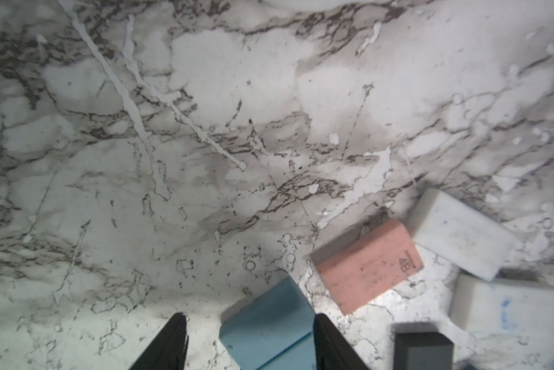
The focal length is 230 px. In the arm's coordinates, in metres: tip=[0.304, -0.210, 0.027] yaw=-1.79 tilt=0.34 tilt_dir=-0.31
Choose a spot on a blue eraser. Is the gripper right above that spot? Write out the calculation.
Blue eraser: at (265, 326)
Going straight down, the gripper lands at: (244, 301)
Gap right in the image ≈ 0.010 m
Gap up in the image ≈ -0.008 m
Image right, in the arm's axes = (cos(yaw), sin(yaw)) = (cos(-1.79), sin(-1.79)) = (-0.217, -0.976)
Image up, in the arm's axes = (-sin(yaw), cos(yaw)) = (0.976, -0.217)
Move = gap right · image right + gap up · image up = 0.010 · (-0.217, -0.976) + (-0.008) · (0.976, -0.217) = (-0.010, -0.008) m
Goal = tip + move = (0.304, -0.210) + (-0.010, -0.008) = (0.294, -0.218) m
Distance to move = √((-0.010)² + (-0.008)²) = 0.013 m
Lined up (within 0.02 m)? 0.013 < 0.02, so yes
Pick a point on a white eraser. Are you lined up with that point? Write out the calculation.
White eraser: at (461, 232)
Going straight down, the gripper lands at: (244, 301)
Gap right in the image ≈ 0.097 m
Gap up in the image ≈ 0.035 m
Image right, in the arm's axes = (cos(yaw), sin(yaw)) = (cos(-1.79), sin(-1.79)) = (-0.217, -0.976)
Image up, in the arm's axes = (-sin(yaw), cos(yaw)) = (0.976, -0.217)
Move = gap right · image right + gap up · image up = 0.097 · (-0.217, -0.976) + 0.035 · (0.976, -0.217) = (0.013, -0.102) m
Goal = tip + move = (0.304, -0.210) + (0.013, -0.102) = (0.317, -0.312) m
Distance to move = √(0.013² + (-0.102)²) = 0.103 m
Lined up (within 0.02 m)? 0.103 ≥ 0.02, so no
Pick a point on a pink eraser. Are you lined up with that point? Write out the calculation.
Pink eraser: at (367, 264)
Going straight down, the gripper lands at: (244, 301)
Gap right in the image ≈ 0.056 m
Gap up in the image ≈ 0.021 m
Image right, in the arm's axes = (cos(yaw), sin(yaw)) = (cos(-1.79), sin(-1.79)) = (-0.217, -0.976)
Image up, in the arm's axes = (-sin(yaw), cos(yaw)) = (0.976, -0.217)
Move = gap right · image right + gap up · image up = 0.056 · (-0.217, -0.976) + 0.021 · (0.976, -0.217) = (0.008, -0.059) m
Goal = tip + move = (0.304, -0.210) + (0.008, -0.059) = (0.312, -0.269) m
Distance to move = √(0.008² + (-0.059)²) = 0.060 m
Lined up (within 0.02 m)? 0.060 ≥ 0.02, so no
